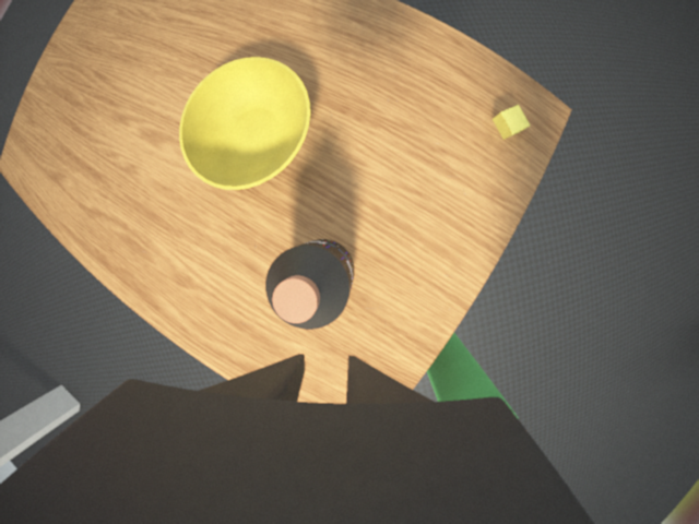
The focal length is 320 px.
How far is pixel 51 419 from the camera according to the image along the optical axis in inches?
47.30

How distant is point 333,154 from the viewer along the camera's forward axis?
0.331 meters

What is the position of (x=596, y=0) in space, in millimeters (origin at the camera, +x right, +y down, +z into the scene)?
(1425, -1507, 1002)

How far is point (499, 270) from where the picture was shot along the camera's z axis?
123.1cm

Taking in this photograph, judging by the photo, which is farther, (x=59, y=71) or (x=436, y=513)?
(x=59, y=71)

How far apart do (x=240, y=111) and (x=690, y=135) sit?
7.950 ft

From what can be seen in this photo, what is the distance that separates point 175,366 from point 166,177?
4.451ft

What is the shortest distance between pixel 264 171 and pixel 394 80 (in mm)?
176

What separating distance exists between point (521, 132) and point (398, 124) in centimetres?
14.7

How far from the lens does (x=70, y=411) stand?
1375 mm

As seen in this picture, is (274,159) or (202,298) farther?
(202,298)

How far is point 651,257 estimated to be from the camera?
1.170 meters

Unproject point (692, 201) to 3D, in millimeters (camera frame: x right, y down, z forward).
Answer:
(2063, -364, 1104)

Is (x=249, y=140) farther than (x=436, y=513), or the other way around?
(x=249, y=140)

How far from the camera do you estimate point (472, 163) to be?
1.062 ft

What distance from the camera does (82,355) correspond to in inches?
55.83

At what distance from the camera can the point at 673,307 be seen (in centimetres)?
118.9
